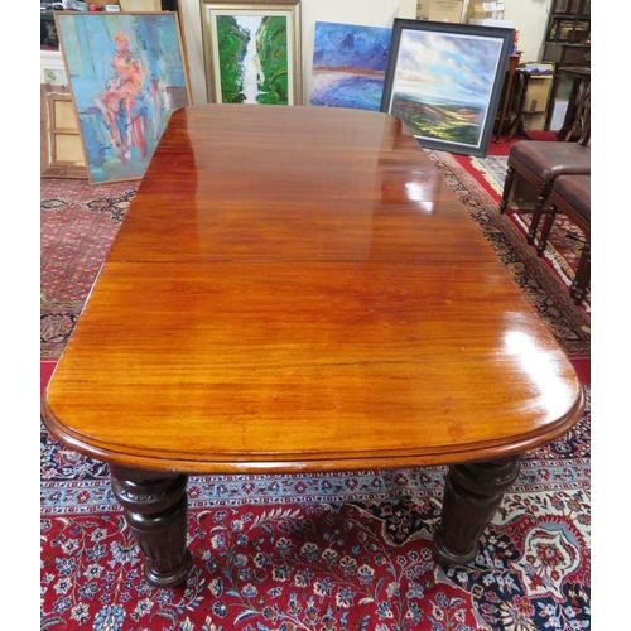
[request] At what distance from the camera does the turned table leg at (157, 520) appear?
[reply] 6.7 ft
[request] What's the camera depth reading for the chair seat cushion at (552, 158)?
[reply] 11.5 ft
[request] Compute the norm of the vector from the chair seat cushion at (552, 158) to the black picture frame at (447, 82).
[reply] 4.9 ft
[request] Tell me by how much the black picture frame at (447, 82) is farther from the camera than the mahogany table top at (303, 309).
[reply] 8.7 ft
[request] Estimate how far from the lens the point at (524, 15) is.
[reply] 17.8 ft
